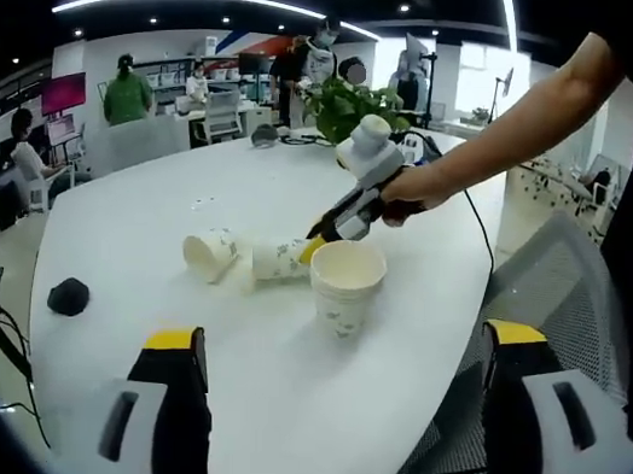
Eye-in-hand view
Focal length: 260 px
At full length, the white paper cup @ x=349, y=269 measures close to 94 mm.
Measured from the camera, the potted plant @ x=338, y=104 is 796 mm away.
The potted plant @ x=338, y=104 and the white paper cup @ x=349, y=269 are 675 mm apart.
